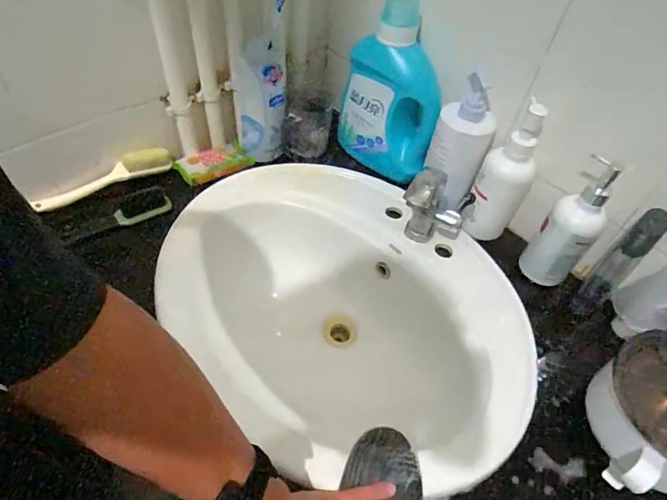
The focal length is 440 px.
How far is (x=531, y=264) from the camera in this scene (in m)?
0.642

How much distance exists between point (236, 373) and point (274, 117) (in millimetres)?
416

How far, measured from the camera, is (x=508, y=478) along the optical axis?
48.4 cm

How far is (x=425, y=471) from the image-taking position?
1.550 feet

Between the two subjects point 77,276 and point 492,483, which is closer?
point 77,276

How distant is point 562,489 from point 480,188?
38.5 cm

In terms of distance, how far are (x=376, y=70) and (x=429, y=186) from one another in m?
0.229

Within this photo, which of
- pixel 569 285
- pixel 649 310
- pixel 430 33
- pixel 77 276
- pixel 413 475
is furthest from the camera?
pixel 430 33

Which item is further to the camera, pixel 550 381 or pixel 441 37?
pixel 441 37

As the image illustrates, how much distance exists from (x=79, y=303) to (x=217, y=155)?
0.479 meters

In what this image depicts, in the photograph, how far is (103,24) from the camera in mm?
627

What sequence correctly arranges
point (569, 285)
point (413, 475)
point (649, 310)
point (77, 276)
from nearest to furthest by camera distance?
1. point (77, 276)
2. point (413, 475)
3. point (649, 310)
4. point (569, 285)

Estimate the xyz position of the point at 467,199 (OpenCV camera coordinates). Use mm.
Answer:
(187, -70, 619)

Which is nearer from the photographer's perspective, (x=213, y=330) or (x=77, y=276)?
(x=77, y=276)

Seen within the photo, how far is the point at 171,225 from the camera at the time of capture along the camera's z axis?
2.226 feet

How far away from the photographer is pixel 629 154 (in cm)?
54.8

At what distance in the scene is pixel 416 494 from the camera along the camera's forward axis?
0.451 m

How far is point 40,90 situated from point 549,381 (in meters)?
0.813

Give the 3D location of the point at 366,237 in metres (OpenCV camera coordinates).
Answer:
(0.051, -0.020, 0.692)

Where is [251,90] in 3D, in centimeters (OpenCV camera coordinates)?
(-13.3, -25.7, 71.6)

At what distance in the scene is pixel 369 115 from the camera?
2.411ft

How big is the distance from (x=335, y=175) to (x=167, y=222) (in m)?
0.279

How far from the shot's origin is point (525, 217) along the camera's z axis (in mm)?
692
